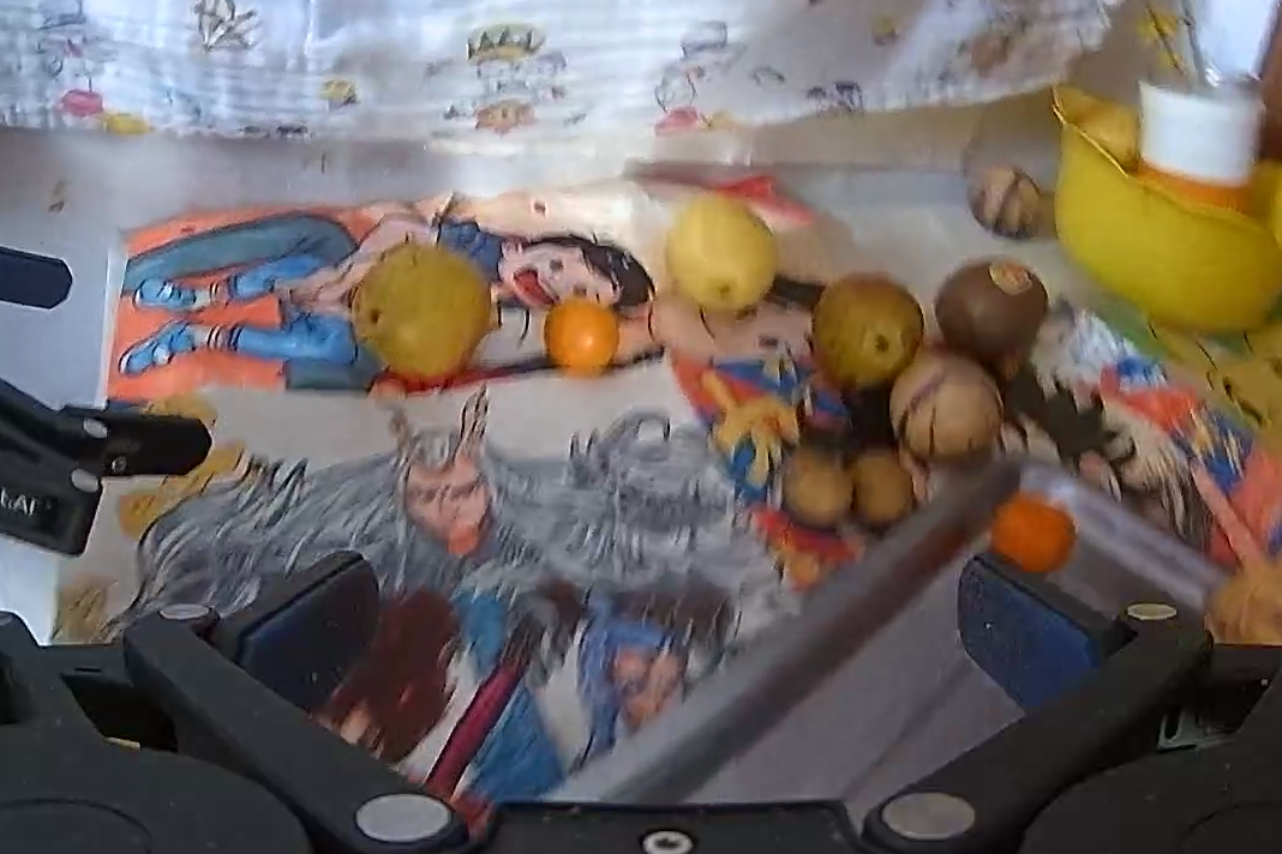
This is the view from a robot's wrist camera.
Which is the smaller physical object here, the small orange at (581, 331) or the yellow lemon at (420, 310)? small orange
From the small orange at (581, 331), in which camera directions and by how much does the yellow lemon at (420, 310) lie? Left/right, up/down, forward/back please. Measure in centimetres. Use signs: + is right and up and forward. -6.0, 0.8, -3.6
